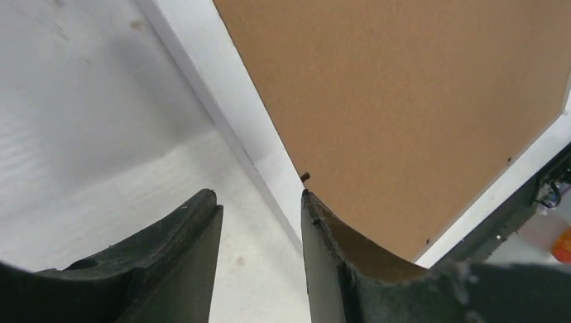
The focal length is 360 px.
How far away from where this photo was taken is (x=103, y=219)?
162 mm

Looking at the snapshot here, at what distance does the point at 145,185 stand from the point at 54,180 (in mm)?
38

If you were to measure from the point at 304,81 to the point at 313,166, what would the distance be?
57mm

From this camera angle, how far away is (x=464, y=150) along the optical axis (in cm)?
33.5

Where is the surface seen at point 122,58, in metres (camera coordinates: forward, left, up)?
(0.134, 0.063, 0.040)

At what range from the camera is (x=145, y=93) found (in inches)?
5.73

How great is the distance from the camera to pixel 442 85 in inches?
10.32

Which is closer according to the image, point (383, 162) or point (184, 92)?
point (184, 92)

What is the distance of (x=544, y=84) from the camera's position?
14.55 inches

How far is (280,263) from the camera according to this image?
0.858ft

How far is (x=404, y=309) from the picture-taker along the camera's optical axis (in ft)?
0.14

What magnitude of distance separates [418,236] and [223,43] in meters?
0.29

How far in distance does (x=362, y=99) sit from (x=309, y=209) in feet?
0.39

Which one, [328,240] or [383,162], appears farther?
[383,162]

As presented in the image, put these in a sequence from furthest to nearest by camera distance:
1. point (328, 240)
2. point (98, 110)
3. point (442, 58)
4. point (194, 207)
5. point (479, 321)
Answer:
1. point (442, 58)
2. point (98, 110)
3. point (194, 207)
4. point (328, 240)
5. point (479, 321)

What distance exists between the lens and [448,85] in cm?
26.8

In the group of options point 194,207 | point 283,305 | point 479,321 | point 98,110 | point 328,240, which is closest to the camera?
point 479,321

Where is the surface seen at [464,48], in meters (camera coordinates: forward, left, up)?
(0.257, -0.127, 0.080)

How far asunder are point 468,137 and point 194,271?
29.9 cm

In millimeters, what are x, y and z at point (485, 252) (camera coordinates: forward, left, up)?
(576, -315, -143)

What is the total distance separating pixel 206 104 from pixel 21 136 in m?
0.07

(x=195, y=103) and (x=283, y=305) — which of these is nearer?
(x=195, y=103)

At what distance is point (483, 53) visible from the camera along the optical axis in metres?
0.28
